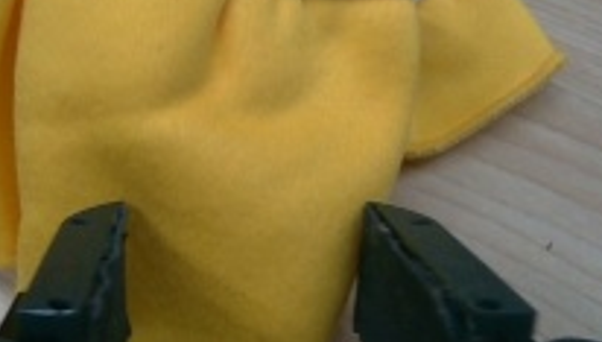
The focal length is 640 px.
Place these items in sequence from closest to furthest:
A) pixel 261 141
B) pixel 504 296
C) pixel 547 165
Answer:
1. pixel 504 296
2. pixel 261 141
3. pixel 547 165

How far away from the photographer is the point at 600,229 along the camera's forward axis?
0.133 metres

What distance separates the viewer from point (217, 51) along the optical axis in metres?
0.103

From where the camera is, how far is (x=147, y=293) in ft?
0.297

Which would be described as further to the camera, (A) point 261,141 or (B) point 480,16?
(B) point 480,16

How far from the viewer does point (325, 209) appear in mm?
91

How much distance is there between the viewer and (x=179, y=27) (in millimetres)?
98

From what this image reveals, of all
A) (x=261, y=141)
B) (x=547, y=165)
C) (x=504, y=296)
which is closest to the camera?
(x=504, y=296)

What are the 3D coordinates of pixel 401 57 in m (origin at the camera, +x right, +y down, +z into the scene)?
(0.015, -0.017, 0.102)

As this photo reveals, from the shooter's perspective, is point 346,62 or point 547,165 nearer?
point 346,62

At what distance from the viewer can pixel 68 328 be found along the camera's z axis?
6.4 centimetres

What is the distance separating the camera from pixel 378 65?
0.103m

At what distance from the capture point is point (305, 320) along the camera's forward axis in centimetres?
9.0

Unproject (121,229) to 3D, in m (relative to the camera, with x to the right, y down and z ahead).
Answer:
(-0.024, 0.008, 0.082)

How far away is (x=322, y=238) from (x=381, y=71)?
0.028 metres

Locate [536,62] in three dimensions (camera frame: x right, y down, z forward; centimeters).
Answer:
(4.8, -2.2, 14.4)

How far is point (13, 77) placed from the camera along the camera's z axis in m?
0.104

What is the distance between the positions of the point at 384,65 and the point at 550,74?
57 millimetres

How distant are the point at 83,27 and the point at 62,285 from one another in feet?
0.147

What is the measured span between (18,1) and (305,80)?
0.048m

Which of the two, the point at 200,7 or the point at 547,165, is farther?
the point at 547,165

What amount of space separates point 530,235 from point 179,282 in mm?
74

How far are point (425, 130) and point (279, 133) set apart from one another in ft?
0.161
